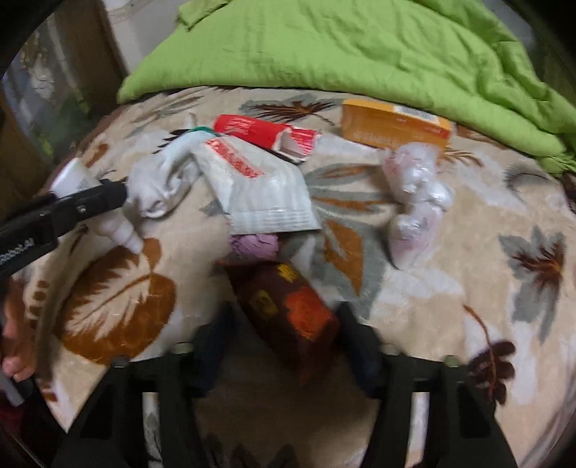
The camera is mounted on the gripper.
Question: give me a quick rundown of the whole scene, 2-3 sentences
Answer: Several small packets and crumpled wrappers, plus an orange box, are lying on a beige cloth with a leaf pattern. A bright green cloth is bunched up along the back. Dark gripper parts show at the left and bottom edges, and part of a hand is visible at the far left.

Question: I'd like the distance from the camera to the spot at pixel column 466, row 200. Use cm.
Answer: 14.7 cm.

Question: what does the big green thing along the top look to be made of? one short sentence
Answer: It looks like soft fabric.

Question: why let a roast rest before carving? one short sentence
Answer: Resting helps the meat hold on to its juices when it's cut.

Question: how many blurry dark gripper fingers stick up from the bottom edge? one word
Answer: Two

